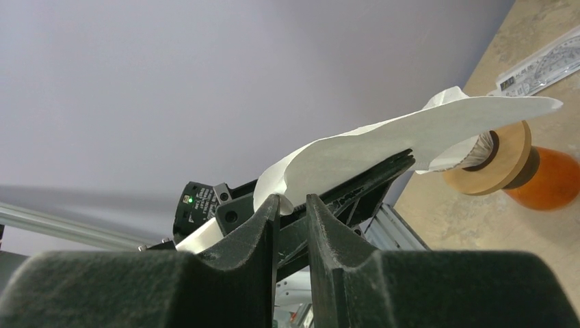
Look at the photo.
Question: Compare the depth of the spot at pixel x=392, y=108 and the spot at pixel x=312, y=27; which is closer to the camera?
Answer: the spot at pixel x=312, y=27

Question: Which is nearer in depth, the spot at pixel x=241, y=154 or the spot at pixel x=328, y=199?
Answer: the spot at pixel x=328, y=199

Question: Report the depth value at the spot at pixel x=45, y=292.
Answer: 31mm

